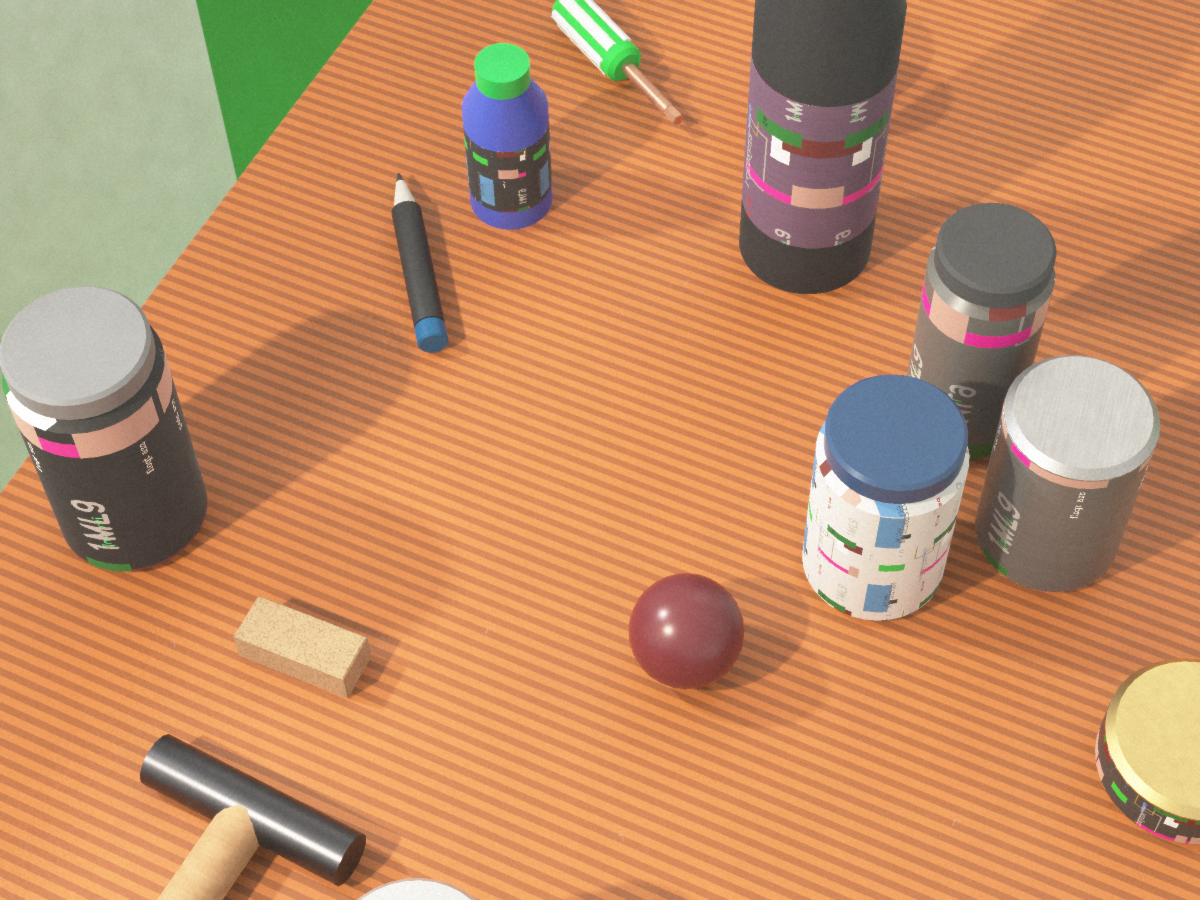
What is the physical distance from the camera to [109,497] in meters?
1.013

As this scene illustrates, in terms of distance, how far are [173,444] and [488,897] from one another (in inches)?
10.54

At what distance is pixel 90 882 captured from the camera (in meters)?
0.979

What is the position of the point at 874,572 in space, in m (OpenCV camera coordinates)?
(0.133, 0.059, 1.011)

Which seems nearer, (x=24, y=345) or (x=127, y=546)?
(x=24, y=345)

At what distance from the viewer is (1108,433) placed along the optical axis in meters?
0.985

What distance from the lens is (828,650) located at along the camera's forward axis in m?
1.045

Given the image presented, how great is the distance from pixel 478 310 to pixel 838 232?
0.675 feet

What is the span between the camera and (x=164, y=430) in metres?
1.005

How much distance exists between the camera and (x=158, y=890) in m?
0.976

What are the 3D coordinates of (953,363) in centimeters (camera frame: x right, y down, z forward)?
(17.7, -4.3, 104.1)

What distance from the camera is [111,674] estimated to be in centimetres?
104.2

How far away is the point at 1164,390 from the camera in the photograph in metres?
1.135

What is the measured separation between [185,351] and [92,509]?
0.161 metres

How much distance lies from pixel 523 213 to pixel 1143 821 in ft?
1.584

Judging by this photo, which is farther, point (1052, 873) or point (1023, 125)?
point (1023, 125)

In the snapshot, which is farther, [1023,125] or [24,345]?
[1023,125]
